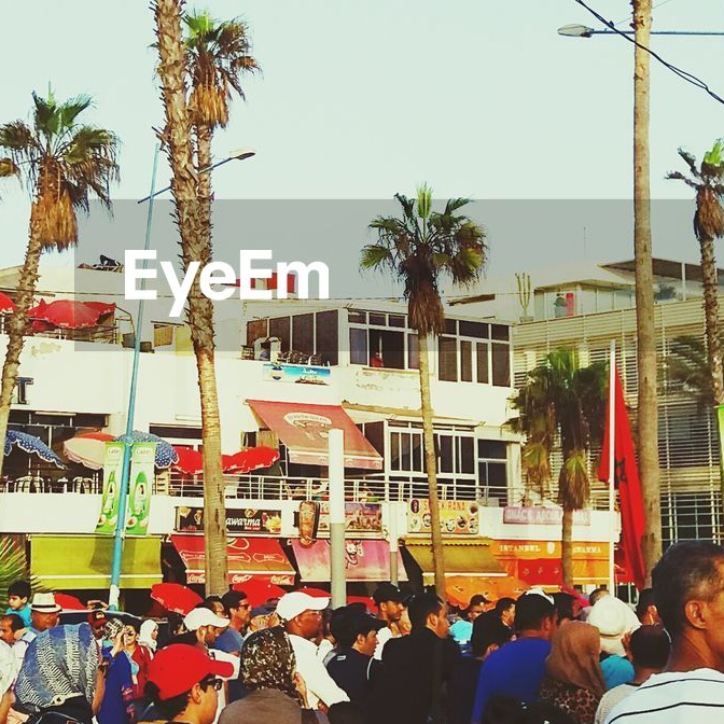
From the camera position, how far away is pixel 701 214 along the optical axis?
1990 inches

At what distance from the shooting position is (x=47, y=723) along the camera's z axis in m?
5.19

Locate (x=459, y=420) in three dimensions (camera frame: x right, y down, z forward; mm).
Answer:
(3084, 1853, 56609)

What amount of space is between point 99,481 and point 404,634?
116 ft

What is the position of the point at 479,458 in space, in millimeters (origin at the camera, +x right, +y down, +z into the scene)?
(3770, 3079, 57296)

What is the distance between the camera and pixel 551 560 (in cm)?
5323

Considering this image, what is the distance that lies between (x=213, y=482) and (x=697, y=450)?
37.6 metres

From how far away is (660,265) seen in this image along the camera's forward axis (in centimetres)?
7705

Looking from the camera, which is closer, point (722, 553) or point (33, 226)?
point (722, 553)

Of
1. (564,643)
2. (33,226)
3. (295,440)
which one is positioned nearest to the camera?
(564,643)

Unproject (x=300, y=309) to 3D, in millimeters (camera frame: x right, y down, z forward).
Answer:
(-1943, -1638, 55550)

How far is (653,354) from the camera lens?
27336 millimetres

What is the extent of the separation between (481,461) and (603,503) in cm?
759

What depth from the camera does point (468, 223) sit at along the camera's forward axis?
147ft

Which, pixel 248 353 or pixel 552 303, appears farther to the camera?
pixel 552 303

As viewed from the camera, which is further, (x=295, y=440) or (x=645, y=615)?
(x=295, y=440)

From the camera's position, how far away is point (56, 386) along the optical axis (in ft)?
156

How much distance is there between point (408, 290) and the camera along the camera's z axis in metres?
45.1

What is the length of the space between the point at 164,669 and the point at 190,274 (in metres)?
20.8

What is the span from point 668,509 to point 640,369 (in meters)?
35.3

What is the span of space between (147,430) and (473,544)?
9953 millimetres

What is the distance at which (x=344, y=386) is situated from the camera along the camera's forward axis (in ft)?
177

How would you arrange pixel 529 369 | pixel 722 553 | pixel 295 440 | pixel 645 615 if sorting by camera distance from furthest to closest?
pixel 529 369, pixel 295 440, pixel 645 615, pixel 722 553
